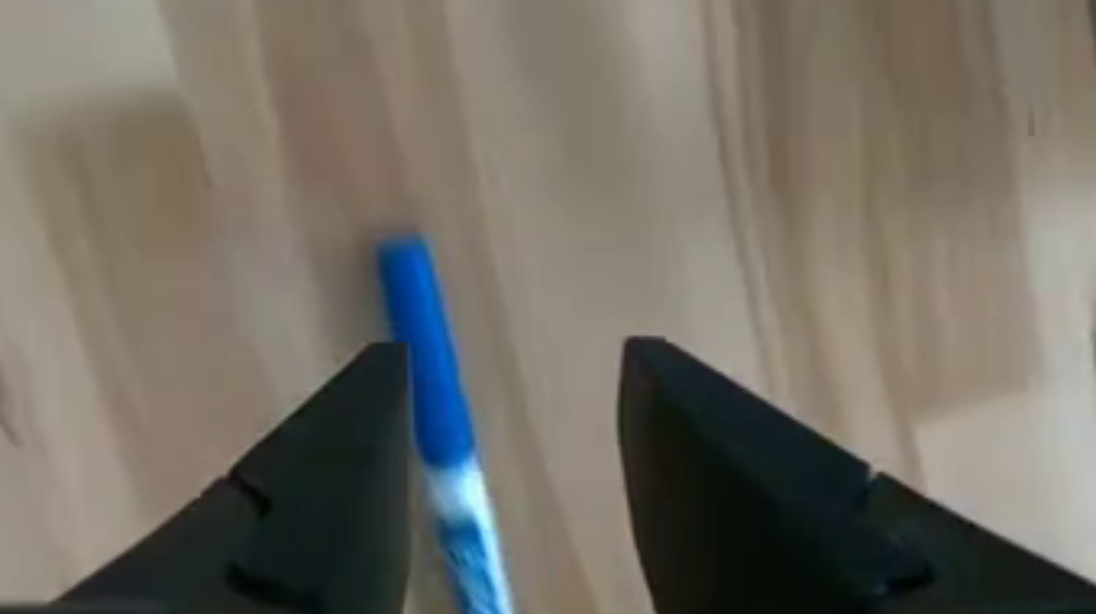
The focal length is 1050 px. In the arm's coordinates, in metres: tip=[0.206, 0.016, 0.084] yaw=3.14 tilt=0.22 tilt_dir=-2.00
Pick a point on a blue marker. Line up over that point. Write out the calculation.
Blue marker: at (460, 502)
Spot straight below the gripper: (435, 216)
Error right in the picture ≈ 0.005 m
Error up in the picture ≈ -0.059 m
Picture right, in the arm's axes = (cos(yaw), sin(yaw)) = (cos(3.14), sin(3.14)) = (-1.000, 0.002)
Picture up, in the arm's axes = (-sin(yaw), cos(yaw)) = (-0.002, -1.000)
Move = error right × picture right + error up × picture up = 0.005 × (-1.000, 0.002) + (-0.059) × (-0.002, -1.000) = (-0.005, 0.059) m
New position = tip + move = (0.206, 0.016) + (-0.005, 0.059) = (0.201, 0.075) m
Distance to move = √((-0.005)² + 0.059²) = 0.059 m
Lined up to begin with (within 0.02 m)? 0.059 ≥ 0.02, so no
